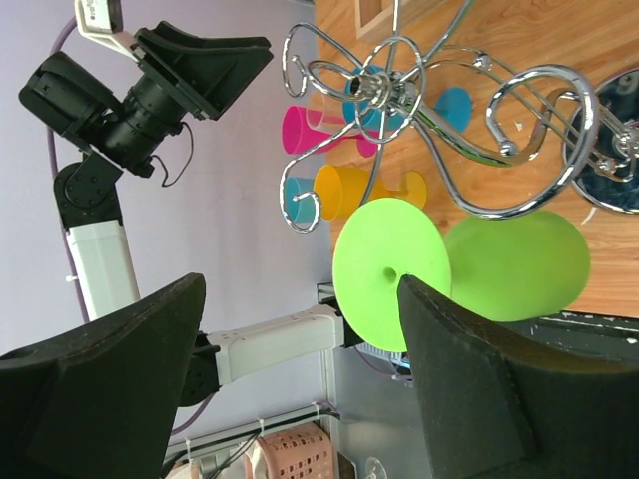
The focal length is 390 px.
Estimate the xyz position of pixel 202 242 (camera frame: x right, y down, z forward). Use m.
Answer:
(-0.245, 0.013, 0.831)

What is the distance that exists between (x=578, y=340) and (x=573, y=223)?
0.434 ft

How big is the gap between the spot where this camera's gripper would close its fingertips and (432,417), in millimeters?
64

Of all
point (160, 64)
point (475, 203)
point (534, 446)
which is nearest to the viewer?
point (534, 446)

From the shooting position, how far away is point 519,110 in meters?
0.481

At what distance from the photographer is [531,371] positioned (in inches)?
2.43

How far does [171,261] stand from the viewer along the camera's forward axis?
2.623 feet

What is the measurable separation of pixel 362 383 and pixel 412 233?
70.1cm

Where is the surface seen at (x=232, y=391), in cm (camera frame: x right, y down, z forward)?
(-18.5, 33.8, 84.6)

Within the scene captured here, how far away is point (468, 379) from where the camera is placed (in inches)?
3.31

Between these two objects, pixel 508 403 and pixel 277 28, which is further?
pixel 277 28

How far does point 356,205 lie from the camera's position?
0.565 m

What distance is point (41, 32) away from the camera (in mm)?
706

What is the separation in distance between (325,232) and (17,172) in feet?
2.082

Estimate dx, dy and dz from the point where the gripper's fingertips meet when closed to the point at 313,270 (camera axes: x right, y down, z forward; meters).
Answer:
(-0.002, 0.064, 0.805)

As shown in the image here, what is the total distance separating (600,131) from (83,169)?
52.6 cm

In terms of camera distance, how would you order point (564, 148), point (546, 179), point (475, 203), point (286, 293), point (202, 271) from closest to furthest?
point (564, 148)
point (546, 179)
point (475, 203)
point (202, 271)
point (286, 293)

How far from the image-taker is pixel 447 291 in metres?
0.164

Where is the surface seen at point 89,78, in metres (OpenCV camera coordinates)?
(-0.230, -0.160, 0.389)

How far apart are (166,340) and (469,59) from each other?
574mm

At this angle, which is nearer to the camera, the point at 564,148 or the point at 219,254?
the point at 564,148

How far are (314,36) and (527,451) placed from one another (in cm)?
104.5

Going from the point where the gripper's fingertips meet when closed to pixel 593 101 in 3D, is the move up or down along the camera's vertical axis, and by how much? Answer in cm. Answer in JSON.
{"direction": "up", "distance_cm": 5.8}

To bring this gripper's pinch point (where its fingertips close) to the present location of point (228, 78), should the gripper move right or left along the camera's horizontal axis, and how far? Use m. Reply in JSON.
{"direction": "left", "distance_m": 0.081}

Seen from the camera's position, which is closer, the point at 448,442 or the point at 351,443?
the point at 448,442

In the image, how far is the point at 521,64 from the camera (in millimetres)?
476

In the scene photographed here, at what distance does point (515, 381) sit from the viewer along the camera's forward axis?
0.065m
